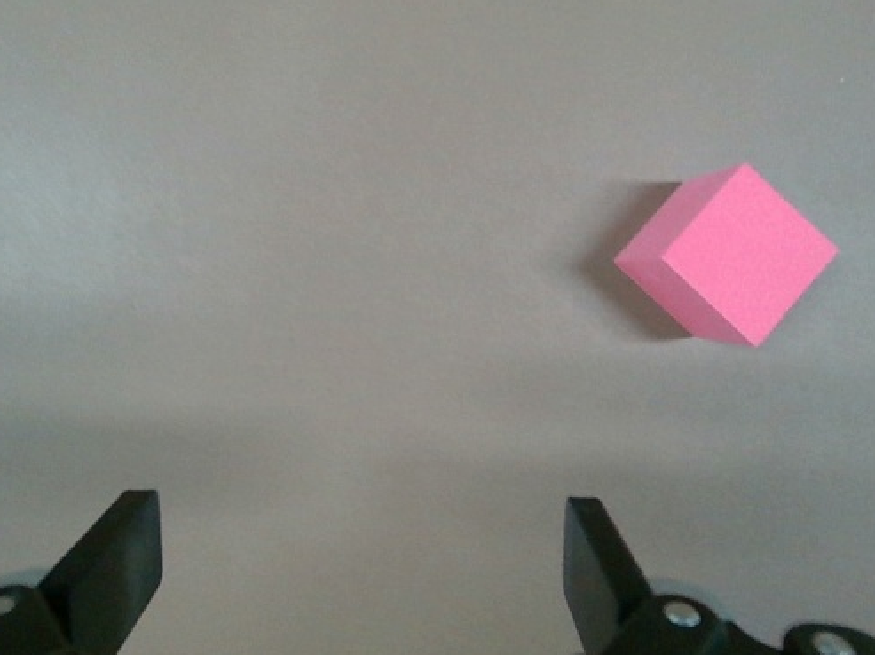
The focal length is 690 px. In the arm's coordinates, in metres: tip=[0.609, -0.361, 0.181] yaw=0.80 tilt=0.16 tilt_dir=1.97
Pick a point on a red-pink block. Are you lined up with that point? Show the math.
Red-pink block: pixel (726, 254)
Spot straight below the gripper: (364, 415)
Error right in the picture: about 0.159 m
Error up in the picture: about 0.074 m
Picture right, in the arm's axes = (cos(yaw), sin(yaw)) = (cos(0.80), sin(0.80)) = (0.697, 0.717)
Picture up, in the arm's axes = (-sin(yaw), cos(yaw)) = (-0.717, 0.697)
Move = error right * picture right + error up * picture up = 0.159 * (0.697, 0.717) + 0.074 * (-0.717, 0.697) = (0.058, 0.166) m
Goal = tip + move = (0.609, -0.361) + (0.058, 0.166) = (0.667, -0.195) m
Distance to move = sqrt(0.058^2 + 0.166^2) = 0.176 m
Lined up (within 0.02 m)? 0.176 >= 0.02, so no
